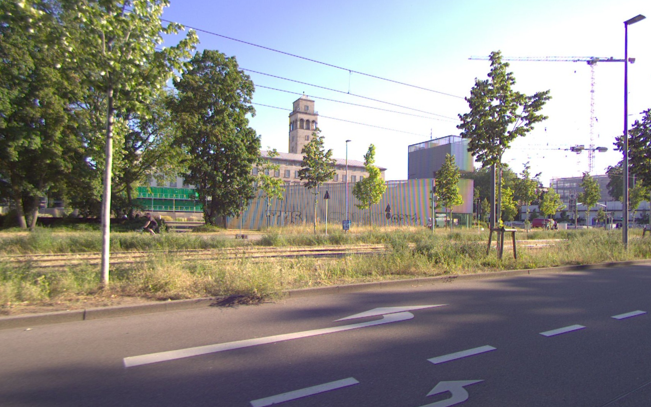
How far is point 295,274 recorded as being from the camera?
7387 mm

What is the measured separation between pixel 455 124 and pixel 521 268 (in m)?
4.55

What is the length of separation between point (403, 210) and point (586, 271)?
41.6m

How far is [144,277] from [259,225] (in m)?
29.9

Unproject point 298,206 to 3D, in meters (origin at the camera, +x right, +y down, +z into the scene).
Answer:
(-3.25, 0.35, 44.22)

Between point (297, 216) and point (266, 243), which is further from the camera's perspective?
point (297, 216)

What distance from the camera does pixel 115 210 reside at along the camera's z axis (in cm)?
3408

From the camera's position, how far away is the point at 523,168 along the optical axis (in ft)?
104

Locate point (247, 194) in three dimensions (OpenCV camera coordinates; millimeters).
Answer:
(-7649, -847, 36770)

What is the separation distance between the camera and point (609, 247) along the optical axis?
1414 centimetres

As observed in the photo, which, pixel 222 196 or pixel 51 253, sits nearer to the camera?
pixel 51 253

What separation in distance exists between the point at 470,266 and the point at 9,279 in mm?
9277

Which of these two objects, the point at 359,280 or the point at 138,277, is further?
the point at 359,280

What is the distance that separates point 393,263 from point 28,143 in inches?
1070

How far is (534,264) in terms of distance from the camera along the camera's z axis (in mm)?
10294

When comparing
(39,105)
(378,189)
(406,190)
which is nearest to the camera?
(39,105)

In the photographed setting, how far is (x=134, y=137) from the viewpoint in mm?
34320

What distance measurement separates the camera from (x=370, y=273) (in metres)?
8.03

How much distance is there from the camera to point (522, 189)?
3226cm

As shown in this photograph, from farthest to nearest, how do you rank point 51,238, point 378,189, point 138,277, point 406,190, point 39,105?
1. point 406,190
2. point 378,189
3. point 39,105
4. point 51,238
5. point 138,277

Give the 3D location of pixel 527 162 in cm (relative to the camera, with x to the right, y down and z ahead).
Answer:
(1672, -323, 3198)

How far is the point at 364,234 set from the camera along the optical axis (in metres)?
20.2

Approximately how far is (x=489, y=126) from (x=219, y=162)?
32311 millimetres
